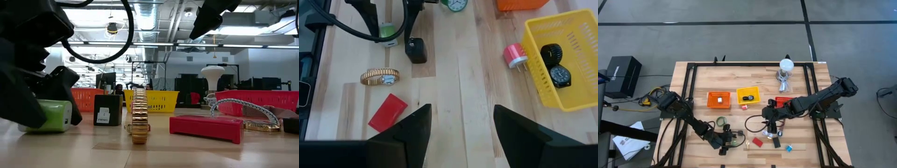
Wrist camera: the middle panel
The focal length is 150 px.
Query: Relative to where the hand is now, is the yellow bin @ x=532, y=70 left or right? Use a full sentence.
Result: To grasp the yellow bin @ x=532, y=70, the jaws have to slide right.
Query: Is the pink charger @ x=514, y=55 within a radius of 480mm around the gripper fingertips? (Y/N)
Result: Y
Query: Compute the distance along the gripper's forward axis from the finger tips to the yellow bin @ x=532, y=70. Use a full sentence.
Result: To be level with the yellow bin @ x=532, y=70, the gripper must still advance 6.4in.
